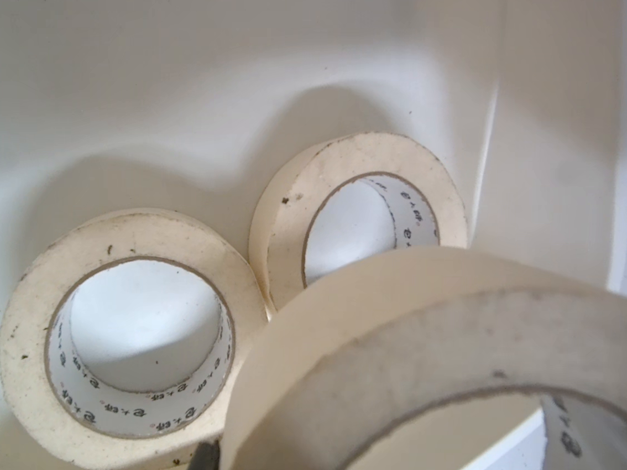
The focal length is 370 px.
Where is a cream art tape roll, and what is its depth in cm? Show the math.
Location: (114, 429)
Edge pixels: (74, 463), (179, 214)
Size in the image = √((179 − 74)² + (463 − 214)²) = 270 px
Physical size ≈ 11.3 cm
Distance = focal length × physical size ÷ size in the image = 370 × 11.3 ÷ 270 = 15.5 cm
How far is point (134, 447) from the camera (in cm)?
16.9
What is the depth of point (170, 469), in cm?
18.0
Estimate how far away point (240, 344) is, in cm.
17.4
